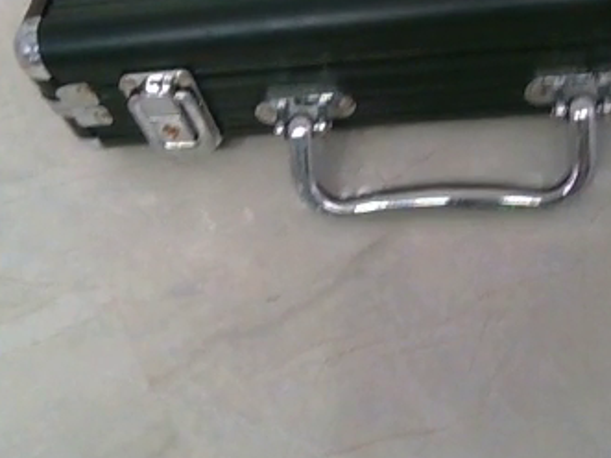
* **point (8, 12) vs point (333, 163) depth delta:** 9.8 cm
* **depth reading for the chrome handle at (440, 161):** 26.7 cm
* **point (100, 228) rearward offset from point (593, 235):** 5.0 cm
* **estimated depth of point (360, 451):** 22.0 cm
